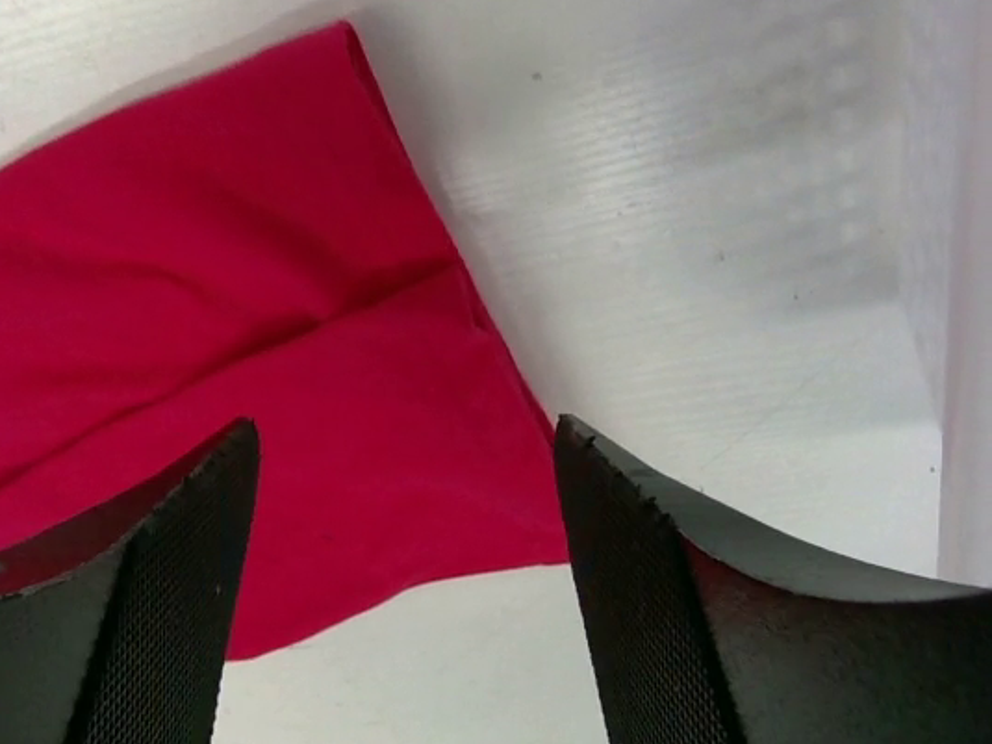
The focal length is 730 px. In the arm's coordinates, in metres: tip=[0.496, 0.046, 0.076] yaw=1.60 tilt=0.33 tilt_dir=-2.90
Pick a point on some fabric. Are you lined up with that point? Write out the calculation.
Fabric: at (227, 249)
Going straight down, the gripper lands at: (425, 274)
Gap right in the picture ≈ -0.055 m
Gap up in the picture ≈ 0.007 m
Picture right, in the arm's axes = (cos(yaw), sin(yaw)) = (cos(1.60), sin(1.60)) = (-0.029, 1.000)
Picture up, in the arm's axes = (-sin(yaw), cos(yaw)) = (-1.000, -0.029)
Move = gap right × picture right + gap up × picture up = -0.055 × (-0.029, 1.000) + 0.007 × (-1.000, -0.029) = (-0.005, -0.055) m
Goal = tip + move = (0.496, 0.046) + (-0.005, -0.055) = (0.491, -0.009) m
Distance to move = √((-0.005)² + (-0.055)²) = 0.055 m
Lined up (within 0.02 m)? 0.055 ≥ 0.02, so no
